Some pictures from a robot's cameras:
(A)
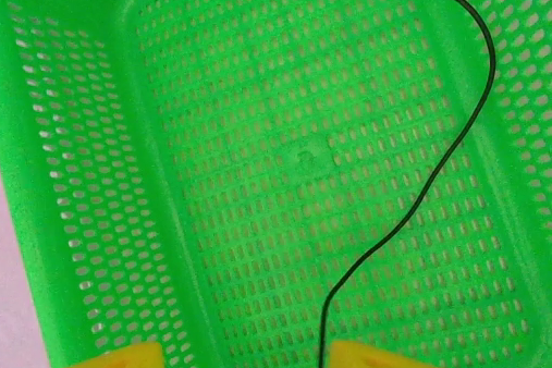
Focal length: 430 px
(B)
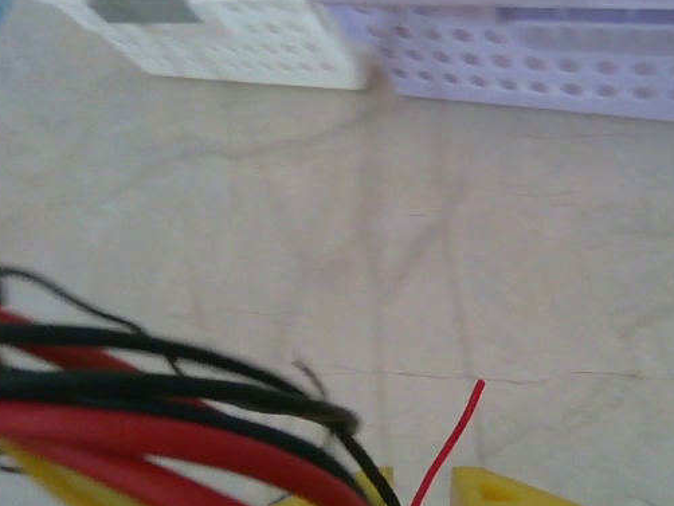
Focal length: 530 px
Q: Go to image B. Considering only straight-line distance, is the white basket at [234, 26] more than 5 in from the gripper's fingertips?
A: Yes.
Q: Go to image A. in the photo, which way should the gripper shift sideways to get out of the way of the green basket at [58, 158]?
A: Right.
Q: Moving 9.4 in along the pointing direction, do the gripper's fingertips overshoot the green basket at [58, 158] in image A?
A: Yes.
